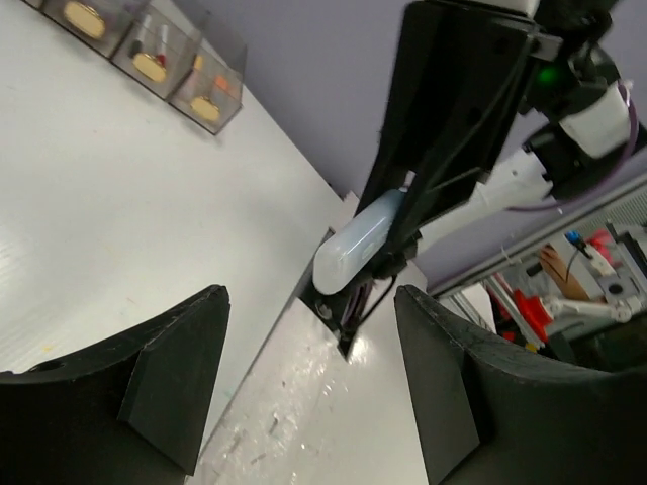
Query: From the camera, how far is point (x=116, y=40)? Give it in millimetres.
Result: 471
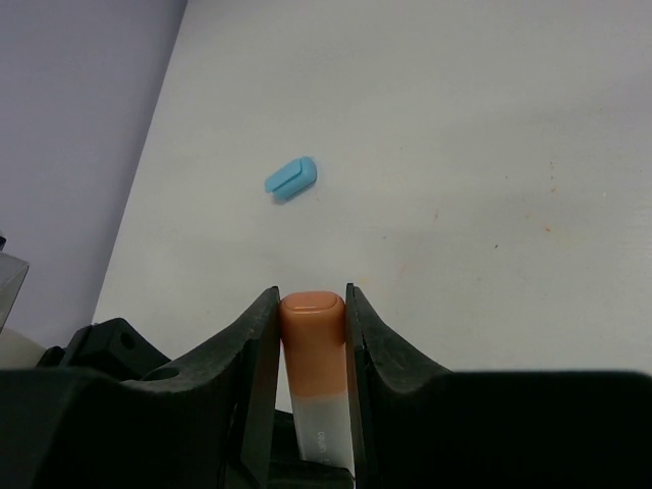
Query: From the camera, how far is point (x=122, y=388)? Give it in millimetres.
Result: 40
